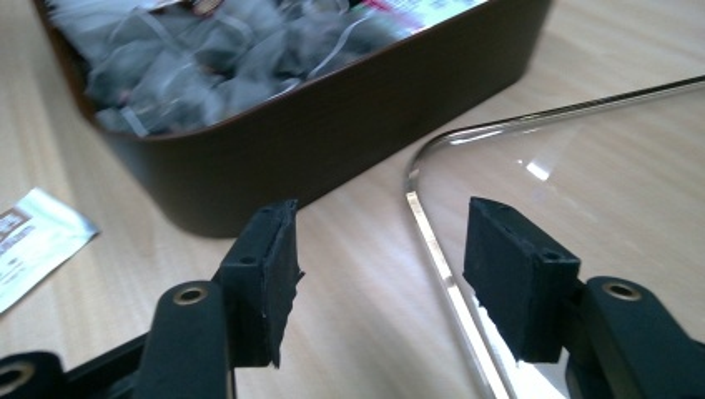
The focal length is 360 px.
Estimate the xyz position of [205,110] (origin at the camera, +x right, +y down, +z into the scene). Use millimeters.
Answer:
(-54, -33, 133)

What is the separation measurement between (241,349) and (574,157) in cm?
18.5

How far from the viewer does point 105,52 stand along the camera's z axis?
0.540 ft

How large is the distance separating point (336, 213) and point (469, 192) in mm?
65

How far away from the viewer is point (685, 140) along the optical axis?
187 millimetres

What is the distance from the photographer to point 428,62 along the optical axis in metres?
0.158

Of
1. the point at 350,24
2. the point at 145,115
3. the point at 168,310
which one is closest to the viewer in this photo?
the point at 168,310

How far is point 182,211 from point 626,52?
0.288 metres

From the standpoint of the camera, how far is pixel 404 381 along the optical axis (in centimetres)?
12.6

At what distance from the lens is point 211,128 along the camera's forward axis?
115 millimetres

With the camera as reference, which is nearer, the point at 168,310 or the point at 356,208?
the point at 168,310

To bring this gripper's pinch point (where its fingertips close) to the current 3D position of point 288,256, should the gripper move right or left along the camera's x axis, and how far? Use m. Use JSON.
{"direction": "left", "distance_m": 0.023}

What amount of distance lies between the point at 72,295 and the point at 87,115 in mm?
79

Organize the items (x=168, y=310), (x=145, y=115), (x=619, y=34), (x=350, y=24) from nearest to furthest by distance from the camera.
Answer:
1. (x=168, y=310)
2. (x=145, y=115)
3. (x=350, y=24)
4. (x=619, y=34)

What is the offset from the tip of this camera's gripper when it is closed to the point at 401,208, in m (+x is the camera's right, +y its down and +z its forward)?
(0.015, -0.002, 0.058)

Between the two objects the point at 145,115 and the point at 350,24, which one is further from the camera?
the point at 350,24

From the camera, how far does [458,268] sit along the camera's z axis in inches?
5.92

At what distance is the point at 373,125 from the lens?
0.163 meters

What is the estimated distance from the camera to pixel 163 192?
13.8cm

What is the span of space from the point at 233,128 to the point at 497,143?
0.452 feet

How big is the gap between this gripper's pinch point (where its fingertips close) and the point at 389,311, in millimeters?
47

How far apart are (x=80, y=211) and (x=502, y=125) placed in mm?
225

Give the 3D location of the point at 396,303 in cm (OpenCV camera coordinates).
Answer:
(1.8, 4.1, 14.3)

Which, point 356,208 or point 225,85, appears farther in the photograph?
point 356,208

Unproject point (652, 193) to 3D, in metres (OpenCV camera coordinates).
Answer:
(0.141, -0.003, 0.168)

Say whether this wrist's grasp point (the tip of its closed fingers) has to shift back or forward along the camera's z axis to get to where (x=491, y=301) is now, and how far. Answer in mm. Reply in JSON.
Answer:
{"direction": "back", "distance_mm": 29}

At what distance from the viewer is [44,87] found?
24.6 centimetres
